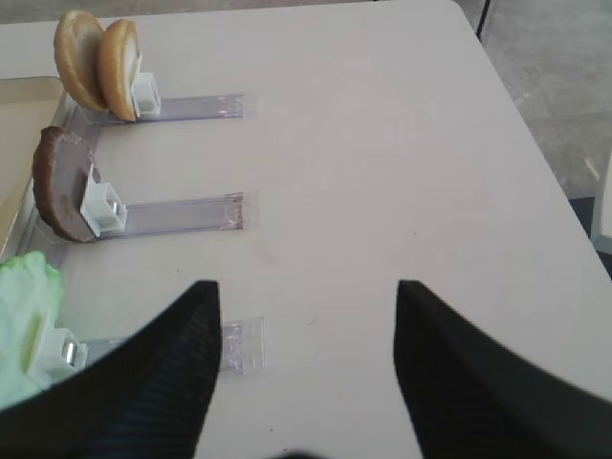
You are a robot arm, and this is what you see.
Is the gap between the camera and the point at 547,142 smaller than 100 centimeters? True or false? false
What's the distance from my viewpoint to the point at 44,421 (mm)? 60 millimeters or so.
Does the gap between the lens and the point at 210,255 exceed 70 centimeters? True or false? false
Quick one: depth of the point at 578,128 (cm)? Somewhere near 170.7 centimeters.
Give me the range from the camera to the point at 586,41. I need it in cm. I'd estimate 206.6 centimeters.
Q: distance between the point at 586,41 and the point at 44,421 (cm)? Straight line: 249.4 centimeters.
